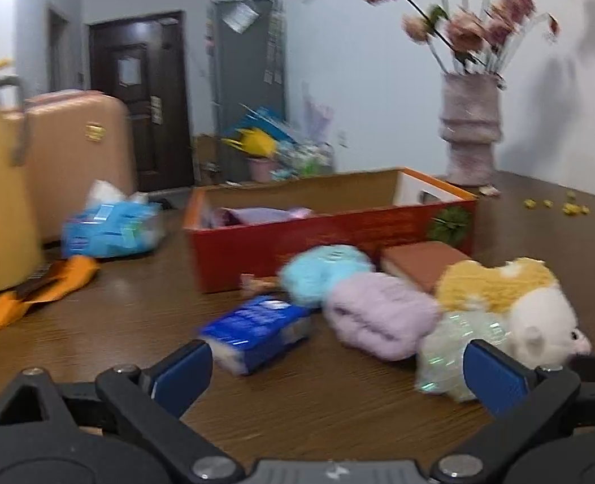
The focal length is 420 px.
Estimate the distance between the camera and the spot at [156, 299]. Measure in cm. Round it. Say it as you would aloud. forty-three centimetres
Where in the image can you see a red cardboard box? Write None for anything that's not in the picture. [330, 231]
